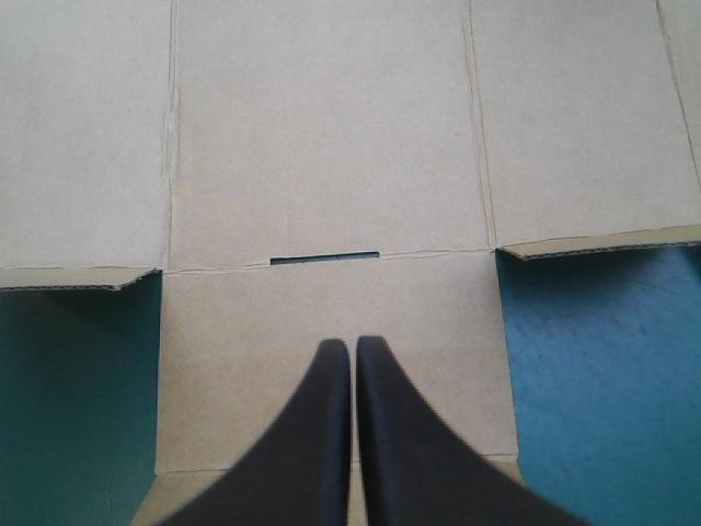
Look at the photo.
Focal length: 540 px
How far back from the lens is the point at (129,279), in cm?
It's 28.4 cm away.
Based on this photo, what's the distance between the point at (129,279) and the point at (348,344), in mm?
approx 119 mm
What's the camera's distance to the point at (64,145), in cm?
Its depth is about 32.5 cm.
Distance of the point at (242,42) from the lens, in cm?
Approximately 33.1 cm.
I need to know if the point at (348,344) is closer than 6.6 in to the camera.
nope
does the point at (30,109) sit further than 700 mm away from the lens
nope
